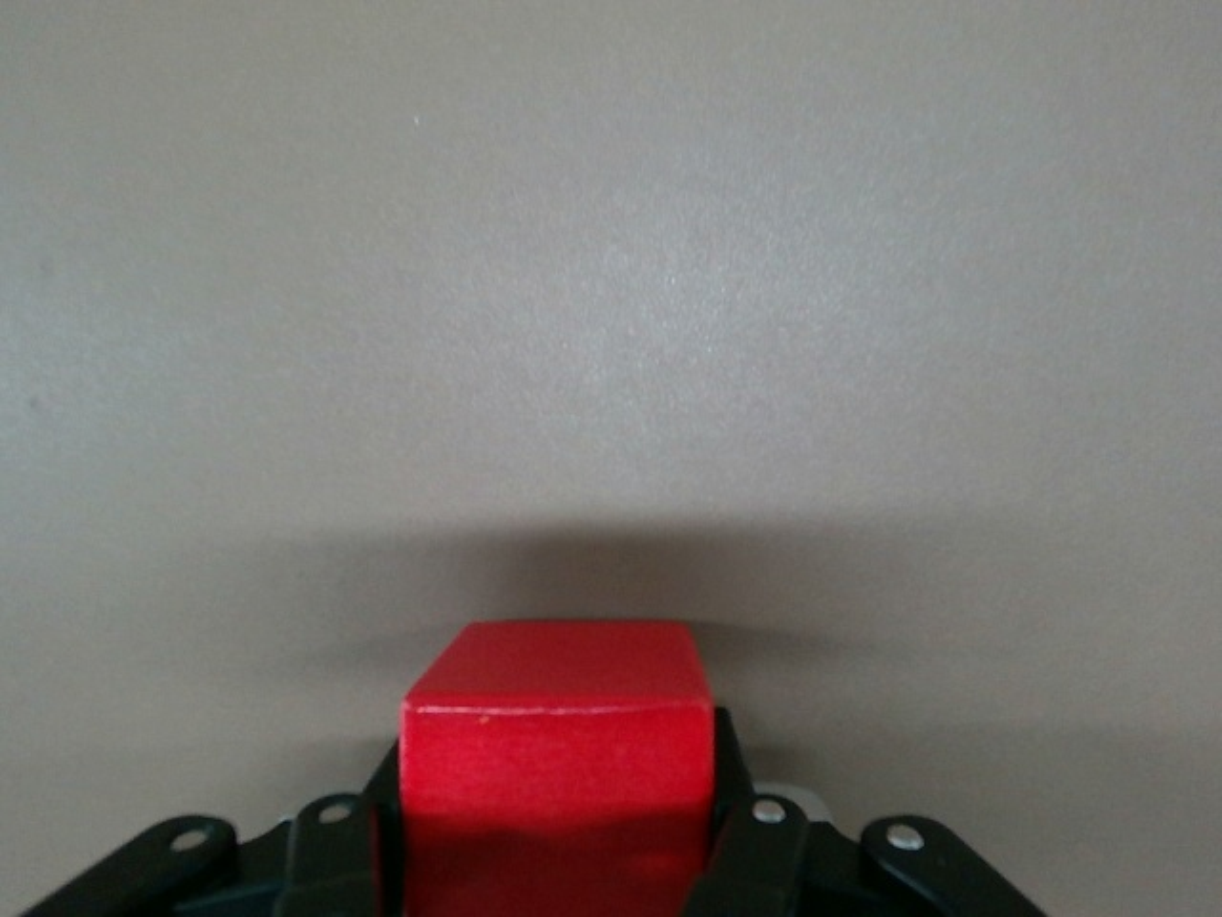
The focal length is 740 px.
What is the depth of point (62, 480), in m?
0.170
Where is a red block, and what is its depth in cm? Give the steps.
Position in the image: (558, 736)
Opposite edges: (401, 768), (711, 768)
Span in the image = 711 - 401 = 310 px
Physical span ≈ 4.9 cm
Distance = focal length · physical span / span in the image = 740 · 4.9 / 310 = 11.7 cm
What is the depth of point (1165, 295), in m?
0.155
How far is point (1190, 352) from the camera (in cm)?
15.5
